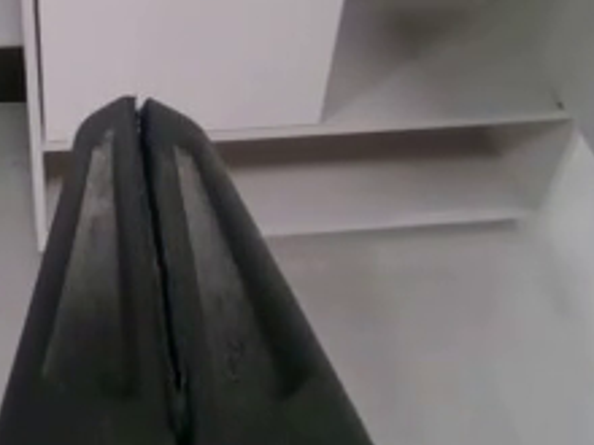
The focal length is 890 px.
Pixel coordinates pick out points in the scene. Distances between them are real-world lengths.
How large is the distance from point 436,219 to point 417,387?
185 mm

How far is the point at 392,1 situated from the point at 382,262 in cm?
26.0

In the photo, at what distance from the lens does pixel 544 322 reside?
0.871 m

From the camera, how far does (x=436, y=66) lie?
862 mm

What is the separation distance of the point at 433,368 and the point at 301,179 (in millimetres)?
220

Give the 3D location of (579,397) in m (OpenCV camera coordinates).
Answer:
(0.224, 0.144, 0.816)

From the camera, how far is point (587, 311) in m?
0.890

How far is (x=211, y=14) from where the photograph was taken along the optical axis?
682 mm

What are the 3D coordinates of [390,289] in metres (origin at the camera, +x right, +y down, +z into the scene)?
(0.079, 0.062, 0.870)

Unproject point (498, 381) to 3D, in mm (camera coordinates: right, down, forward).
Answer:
(161, 133, 814)

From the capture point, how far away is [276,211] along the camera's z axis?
0.873m

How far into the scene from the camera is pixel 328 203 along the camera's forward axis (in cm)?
89.3

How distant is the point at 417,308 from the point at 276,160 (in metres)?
0.195

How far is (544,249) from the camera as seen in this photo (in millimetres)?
938

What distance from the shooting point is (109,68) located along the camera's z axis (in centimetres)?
68.9

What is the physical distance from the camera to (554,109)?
2.749 ft
